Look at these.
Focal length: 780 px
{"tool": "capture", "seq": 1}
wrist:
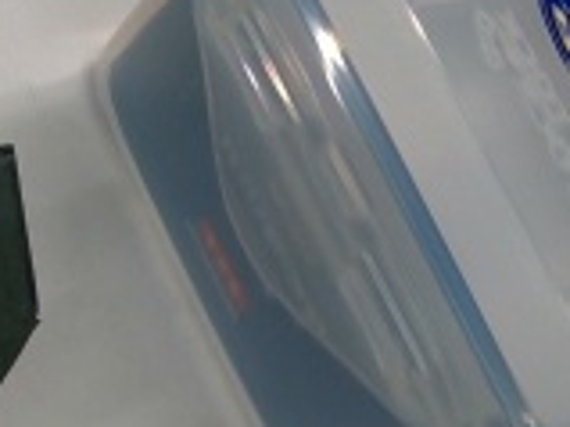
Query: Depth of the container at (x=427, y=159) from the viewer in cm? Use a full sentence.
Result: The container at (x=427, y=159) lies at roughly 13.2 centimeters from the camera.
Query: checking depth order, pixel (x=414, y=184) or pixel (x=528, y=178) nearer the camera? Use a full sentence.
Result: Of pixel (x=414, y=184) and pixel (x=528, y=178), the one in front from the camera's view is pixel (x=414, y=184).
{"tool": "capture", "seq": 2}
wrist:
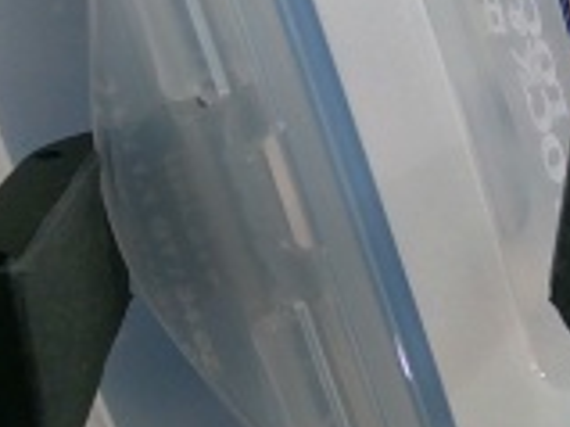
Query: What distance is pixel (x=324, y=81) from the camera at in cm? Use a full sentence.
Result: Pixel (x=324, y=81) lies at roughly 7.8 centimeters from the camera.
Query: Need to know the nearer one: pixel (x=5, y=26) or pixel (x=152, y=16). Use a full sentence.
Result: Between pixel (x=152, y=16) and pixel (x=5, y=26), the nearer to the camera turns out to be pixel (x=152, y=16).
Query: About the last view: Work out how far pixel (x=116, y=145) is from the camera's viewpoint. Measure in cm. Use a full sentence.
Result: The camera's distance to pixel (x=116, y=145) comes out to 8.9 centimeters.
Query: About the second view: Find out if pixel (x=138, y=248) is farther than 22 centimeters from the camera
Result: no
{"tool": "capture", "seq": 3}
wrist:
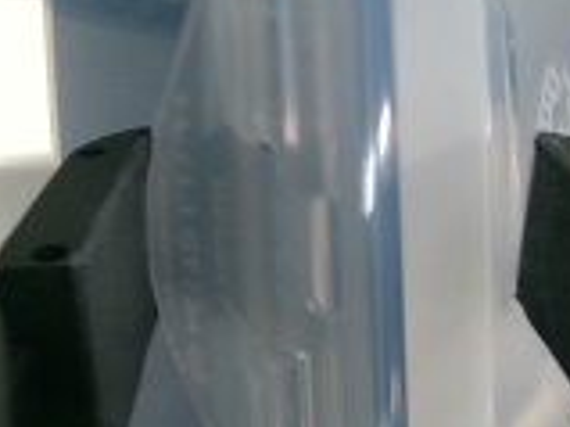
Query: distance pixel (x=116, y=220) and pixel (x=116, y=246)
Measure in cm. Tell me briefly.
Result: Straight-line distance, pixel (x=116, y=220) to pixel (x=116, y=246): 0.3 centimeters.
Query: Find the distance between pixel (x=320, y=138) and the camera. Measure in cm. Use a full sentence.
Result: The distance between the lens and pixel (x=320, y=138) is 11.0 centimeters.
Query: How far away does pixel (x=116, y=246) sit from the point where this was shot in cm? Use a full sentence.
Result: The camera's distance to pixel (x=116, y=246) comes out to 8.9 centimeters.
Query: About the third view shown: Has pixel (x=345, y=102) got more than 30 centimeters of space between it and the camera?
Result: no
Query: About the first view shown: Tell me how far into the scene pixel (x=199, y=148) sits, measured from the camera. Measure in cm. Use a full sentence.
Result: The depth of pixel (x=199, y=148) is 15.6 centimeters.
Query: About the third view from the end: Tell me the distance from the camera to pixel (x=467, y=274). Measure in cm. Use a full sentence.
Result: From the lens, pixel (x=467, y=274) is about 12.6 centimeters away.
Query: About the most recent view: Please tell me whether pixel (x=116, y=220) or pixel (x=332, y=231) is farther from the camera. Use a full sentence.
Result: Looking at pixel (x=116, y=220) and pixel (x=332, y=231), the one further back is pixel (x=332, y=231).
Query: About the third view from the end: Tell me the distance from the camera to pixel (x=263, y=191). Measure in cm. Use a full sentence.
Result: The estimated depth of pixel (x=263, y=191) from the camera is 14.3 centimeters.
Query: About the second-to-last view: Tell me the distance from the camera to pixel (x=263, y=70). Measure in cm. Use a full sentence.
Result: Along the camera's viewing axis, pixel (x=263, y=70) is 7.7 centimeters out.
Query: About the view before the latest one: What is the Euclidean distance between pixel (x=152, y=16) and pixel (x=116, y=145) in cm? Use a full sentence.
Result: The real-world distance between pixel (x=152, y=16) and pixel (x=116, y=145) is approximately 1.7 centimeters.
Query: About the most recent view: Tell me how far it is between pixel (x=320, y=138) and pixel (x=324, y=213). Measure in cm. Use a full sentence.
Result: The straight-line distance between pixel (x=320, y=138) and pixel (x=324, y=213) is 1.1 centimeters.
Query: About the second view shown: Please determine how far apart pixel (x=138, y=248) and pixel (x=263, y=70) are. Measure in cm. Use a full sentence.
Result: The distance separating pixel (x=138, y=248) and pixel (x=263, y=70) is roughly 3.0 centimeters.
